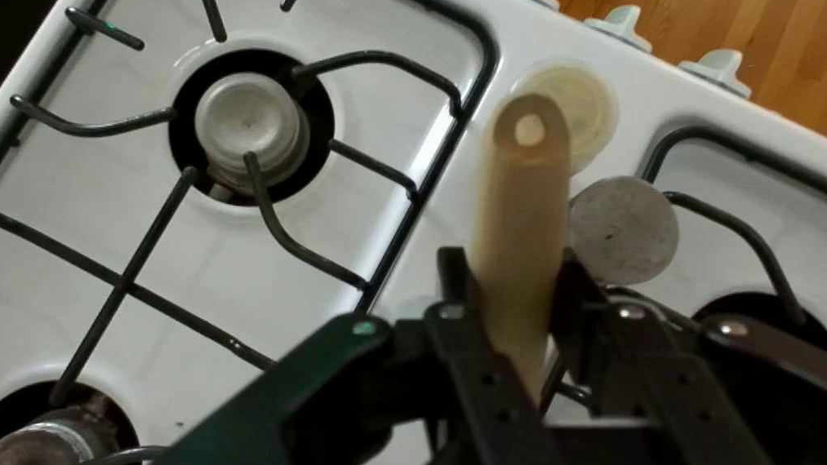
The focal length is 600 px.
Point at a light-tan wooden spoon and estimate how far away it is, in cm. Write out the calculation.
Pixel: (522, 197)
Opposite edges: (474, 239), (562, 252)
Size in the image = sqrt((562 - 474)**2 + (252 - 239)**2) = 89 px
True size ~ 2.3 cm
Distance from the camera = focal length * true size / size in the image = 600 * 2.3 / 89 = 15.5 cm
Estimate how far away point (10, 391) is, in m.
0.34
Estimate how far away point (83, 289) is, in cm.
33.9
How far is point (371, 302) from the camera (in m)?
0.33
